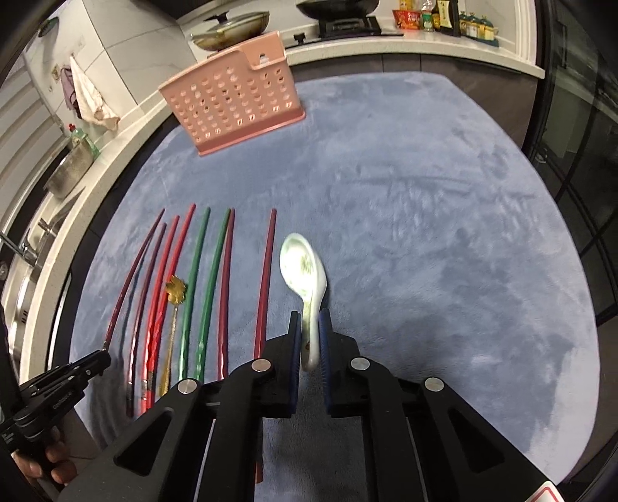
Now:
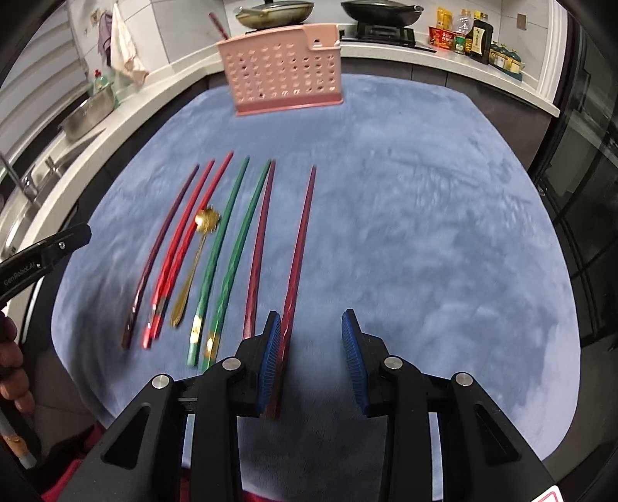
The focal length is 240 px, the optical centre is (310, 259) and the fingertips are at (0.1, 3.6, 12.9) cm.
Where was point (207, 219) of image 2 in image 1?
[175, 290]
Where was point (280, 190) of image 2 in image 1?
[240, 246]
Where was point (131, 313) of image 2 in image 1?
[129, 386]
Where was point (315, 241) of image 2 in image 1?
[278, 304]
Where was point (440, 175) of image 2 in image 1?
[422, 188]
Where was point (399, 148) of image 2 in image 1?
[370, 163]
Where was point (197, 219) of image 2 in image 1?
[167, 289]
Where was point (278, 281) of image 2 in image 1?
[244, 356]
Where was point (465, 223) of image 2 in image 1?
[455, 248]
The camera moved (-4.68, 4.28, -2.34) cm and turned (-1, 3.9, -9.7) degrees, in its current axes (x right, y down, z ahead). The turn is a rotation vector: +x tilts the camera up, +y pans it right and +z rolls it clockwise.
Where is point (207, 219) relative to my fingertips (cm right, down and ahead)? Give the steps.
In image 1: (175, 290)
Lens distortion: too large to triangulate
Estimated depth ≈ 21.4 cm
Right of the camera ≈ -9.9 cm
Down from the camera ≈ -3.9 cm
From the fingertips = (right, down, depth) − fingertips = (-9.9, -3.9, 21.4) − (0.1, 3.6, 12.9) = (-10.0, -7.5, 8.5) cm
Would the fingertips close on that exact spot? no
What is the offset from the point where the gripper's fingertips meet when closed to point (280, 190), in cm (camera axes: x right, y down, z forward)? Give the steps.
In image 1: (240, 246)
Lens distortion: small
Without the rotation = (240, 246) rotated by (1, -3.9, 9.7) degrees = (226, 228)
Disparity in x = 226 − 280 = -54 px
Pixels from centre = 226 − 310 = -84 px
Depth = (focal length × move right − pixels from centre × move ahead) / disparity = (240 × (-4.68) − (-84) × (-2.34)) / (-54) = (-1123.2 − 196.56) / (-54) = -1319.76 / (-54) = 24.4 cm
Right of the camera ≈ -3.2 cm
Down from the camera ≈ -7.3 cm
From the fingertips = (right, down, depth) − fingertips = (-3.2, -7.3, 24.4) − (0.1, 3.6, 12.9) = (-3.3, -10.9, 11.5) cm
Would the fingertips close on that exact spot? no
